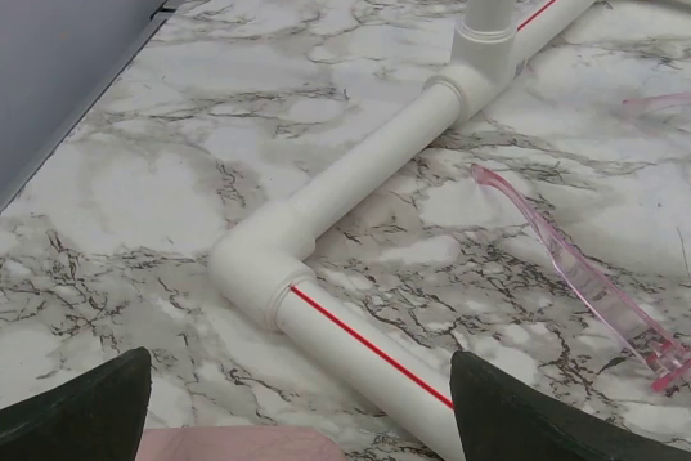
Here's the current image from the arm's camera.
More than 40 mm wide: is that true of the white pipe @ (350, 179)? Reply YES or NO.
NO
